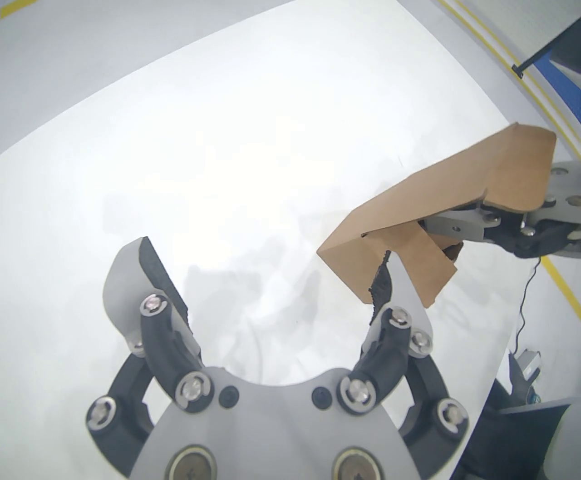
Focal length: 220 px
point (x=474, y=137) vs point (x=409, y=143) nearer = point (x=409, y=143)
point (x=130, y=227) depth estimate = 20 cm
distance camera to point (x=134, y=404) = 7 cm
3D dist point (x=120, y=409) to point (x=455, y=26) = 309 cm
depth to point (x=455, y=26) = 172 cm
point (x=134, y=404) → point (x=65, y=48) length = 155 cm
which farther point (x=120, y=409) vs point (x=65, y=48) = point (x=65, y=48)
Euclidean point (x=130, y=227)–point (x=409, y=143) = 38 cm
